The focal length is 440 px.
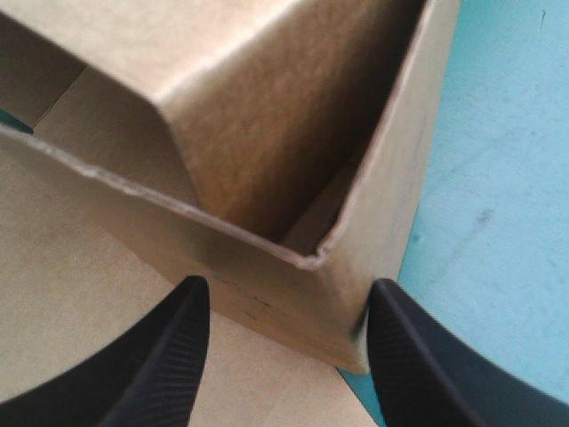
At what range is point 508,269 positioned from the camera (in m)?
0.233

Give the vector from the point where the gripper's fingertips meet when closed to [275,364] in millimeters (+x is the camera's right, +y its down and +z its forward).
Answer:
(-6, 62, 119)

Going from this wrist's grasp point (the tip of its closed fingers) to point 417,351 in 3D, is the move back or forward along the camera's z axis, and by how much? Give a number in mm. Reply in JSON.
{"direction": "back", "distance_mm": 38}

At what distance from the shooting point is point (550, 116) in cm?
25.7

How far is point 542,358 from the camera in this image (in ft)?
0.704

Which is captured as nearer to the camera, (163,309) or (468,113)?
(163,309)

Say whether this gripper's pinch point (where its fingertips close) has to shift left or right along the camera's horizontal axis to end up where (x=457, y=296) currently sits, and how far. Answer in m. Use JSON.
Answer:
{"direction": "right", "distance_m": 0.090}

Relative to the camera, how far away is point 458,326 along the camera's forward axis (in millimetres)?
228

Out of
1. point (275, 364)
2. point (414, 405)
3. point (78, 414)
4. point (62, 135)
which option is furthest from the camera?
point (62, 135)

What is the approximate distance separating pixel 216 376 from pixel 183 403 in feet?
0.517

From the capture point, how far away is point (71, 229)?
0.302m

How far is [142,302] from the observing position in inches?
10.63

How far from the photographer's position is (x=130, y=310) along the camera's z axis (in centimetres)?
27.0

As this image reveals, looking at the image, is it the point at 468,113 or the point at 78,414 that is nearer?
the point at 78,414

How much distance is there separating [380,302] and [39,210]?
0.938 ft

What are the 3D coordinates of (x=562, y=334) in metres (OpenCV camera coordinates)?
(0.136, 0.069, 0.216)

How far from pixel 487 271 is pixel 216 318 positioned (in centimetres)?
15.2

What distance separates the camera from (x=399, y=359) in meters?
0.094

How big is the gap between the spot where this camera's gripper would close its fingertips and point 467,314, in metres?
0.146

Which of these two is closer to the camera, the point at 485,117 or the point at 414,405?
the point at 414,405

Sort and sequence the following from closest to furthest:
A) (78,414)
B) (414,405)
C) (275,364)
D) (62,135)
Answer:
(78,414) → (414,405) → (275,364) → (62,135)

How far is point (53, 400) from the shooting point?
0.064 m

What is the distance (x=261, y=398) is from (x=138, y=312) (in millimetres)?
91

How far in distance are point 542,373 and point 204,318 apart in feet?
0.602

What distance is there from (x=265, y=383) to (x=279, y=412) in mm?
16

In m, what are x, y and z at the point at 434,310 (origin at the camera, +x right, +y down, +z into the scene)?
(0.080, 0.062, 0.234)

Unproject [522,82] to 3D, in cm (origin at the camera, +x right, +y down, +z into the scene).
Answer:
(14.4, -6.7, 26.8)
